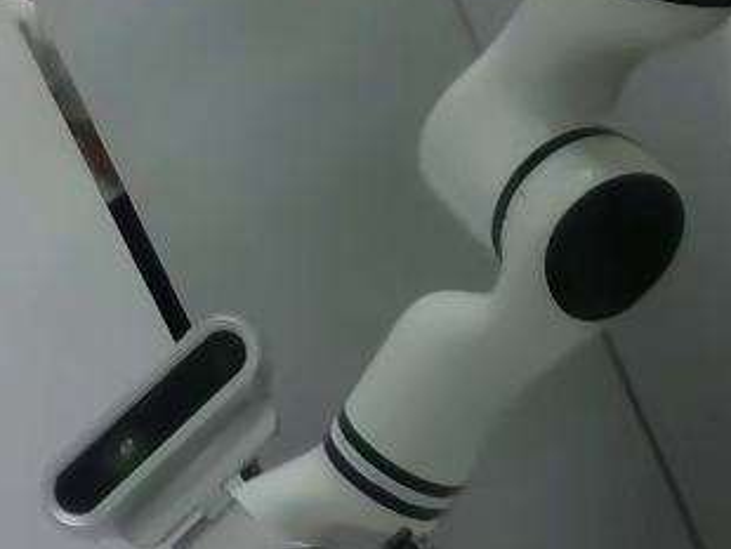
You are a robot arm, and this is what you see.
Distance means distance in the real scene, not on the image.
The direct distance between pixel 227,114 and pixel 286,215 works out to 0.11 m.
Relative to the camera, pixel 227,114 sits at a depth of 1.36 m.
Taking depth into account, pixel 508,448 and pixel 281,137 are 0.39 m apart.
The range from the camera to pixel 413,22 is 1.39 m.
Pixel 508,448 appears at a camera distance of 1.48 m.
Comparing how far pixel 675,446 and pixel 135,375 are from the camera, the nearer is pixel 135,375.
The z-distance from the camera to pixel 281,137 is 1.37 m.
